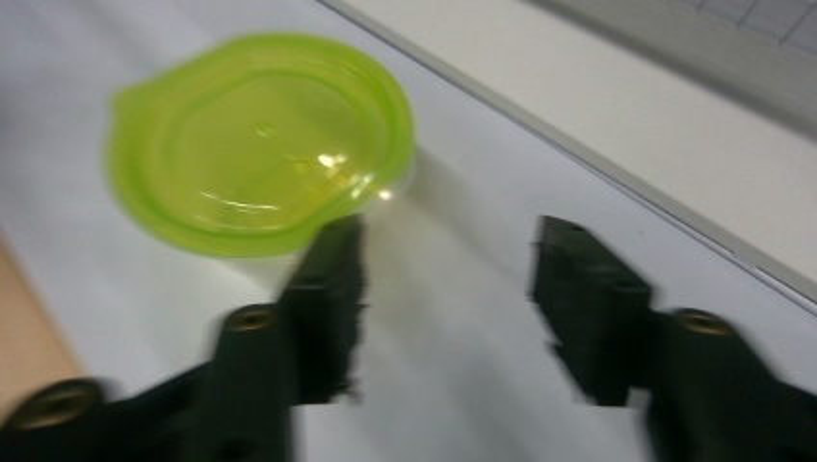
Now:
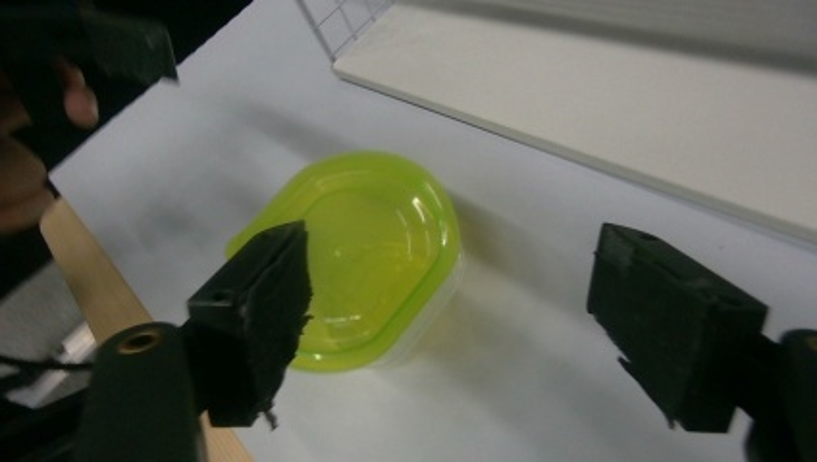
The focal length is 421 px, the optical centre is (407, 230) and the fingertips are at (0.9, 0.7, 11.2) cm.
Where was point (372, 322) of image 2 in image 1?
[281, 218]
